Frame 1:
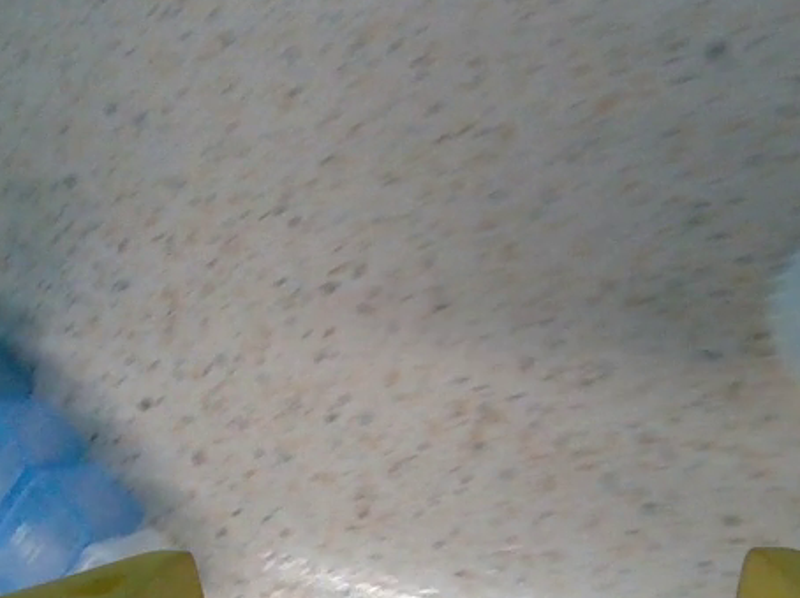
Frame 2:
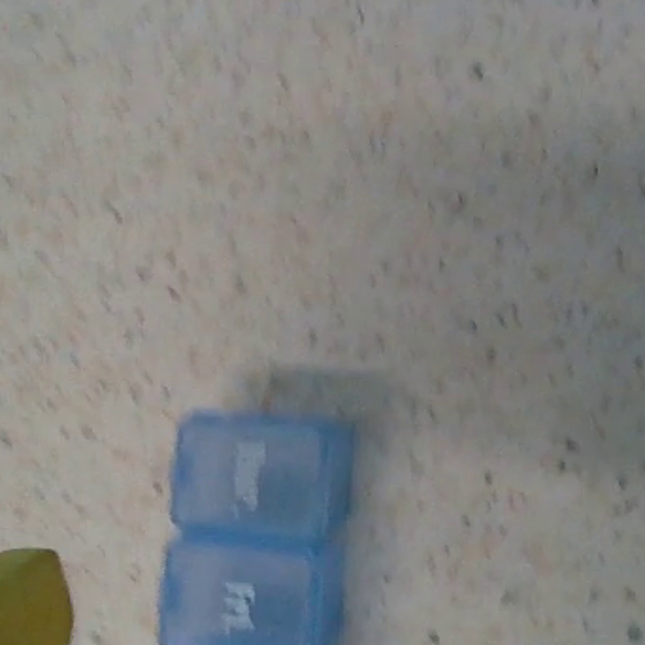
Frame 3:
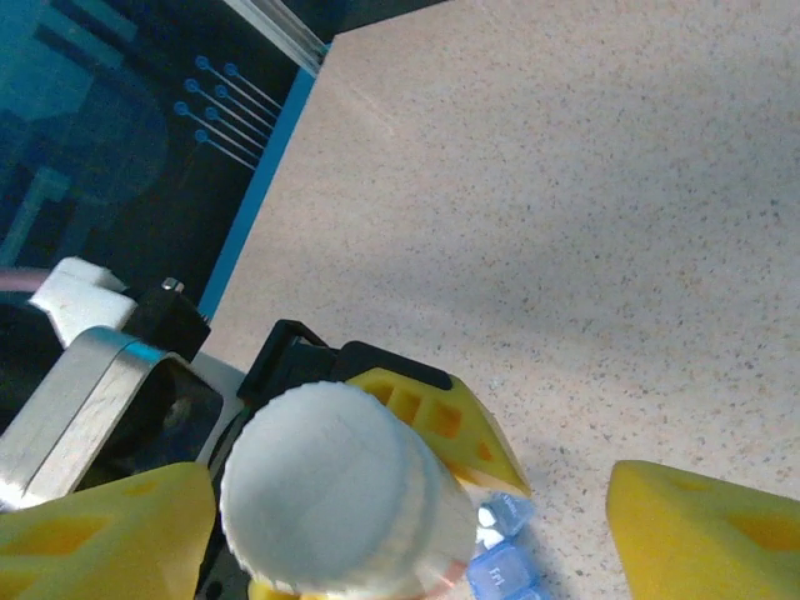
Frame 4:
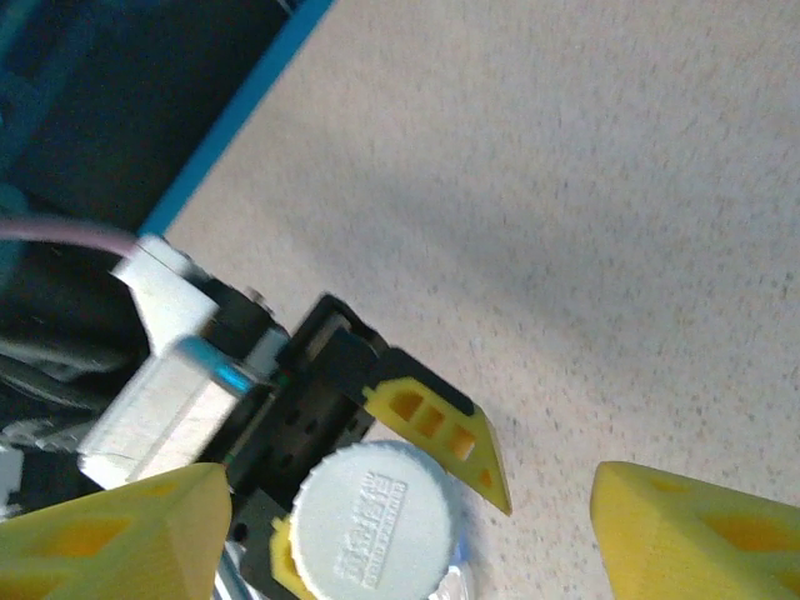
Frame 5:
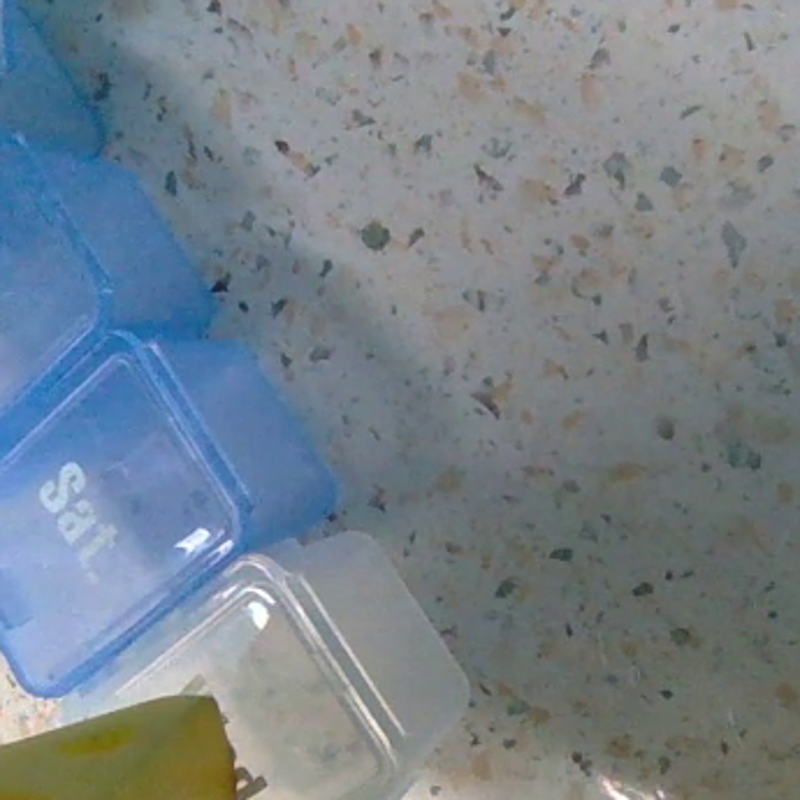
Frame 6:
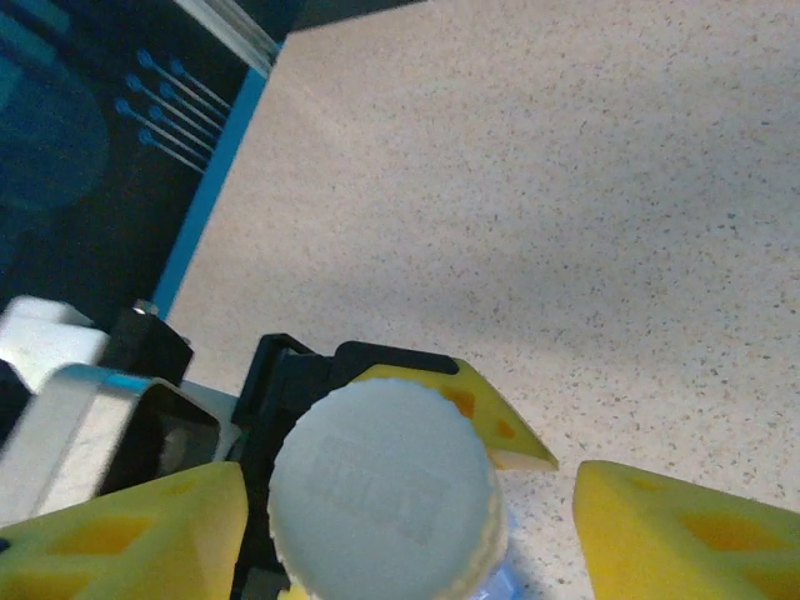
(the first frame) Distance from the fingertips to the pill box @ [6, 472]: 0.166 m.
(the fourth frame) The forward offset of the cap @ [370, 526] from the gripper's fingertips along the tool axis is 0.012 m.
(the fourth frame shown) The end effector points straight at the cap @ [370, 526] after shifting 0.009 m left and 0.026 m down.
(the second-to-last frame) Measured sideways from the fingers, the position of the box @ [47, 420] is 0.054 m left.
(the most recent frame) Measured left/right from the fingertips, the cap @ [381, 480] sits 0.005 m left.
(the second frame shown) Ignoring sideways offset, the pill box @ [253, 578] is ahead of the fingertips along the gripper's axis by 0.056 m.
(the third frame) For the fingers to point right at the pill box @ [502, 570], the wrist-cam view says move down.
